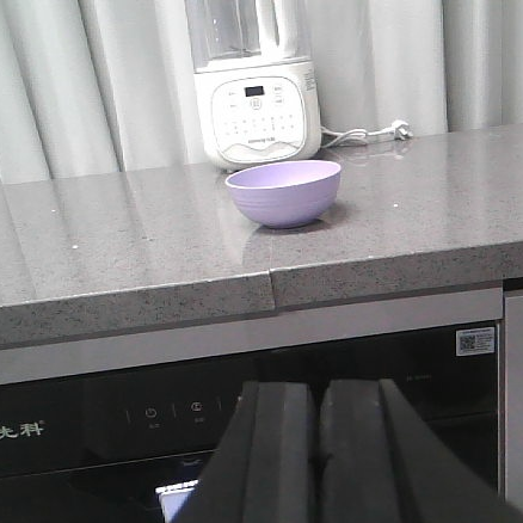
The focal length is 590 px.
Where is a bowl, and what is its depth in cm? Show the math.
Location: (282, 196)
Endpoints: (232, 199), (337, 190)
Size in pixels = sqrt((337 - 232)^2 + (199 - 190)^2) = 105 px
Actual size: about 11.6 cm
Distance from the camera = focal length * actual size / size in pixels = 590 * 11.6 / 105 = 65.2 cm
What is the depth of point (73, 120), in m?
1.12
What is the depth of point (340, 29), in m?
1.09
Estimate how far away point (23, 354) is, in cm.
57.7
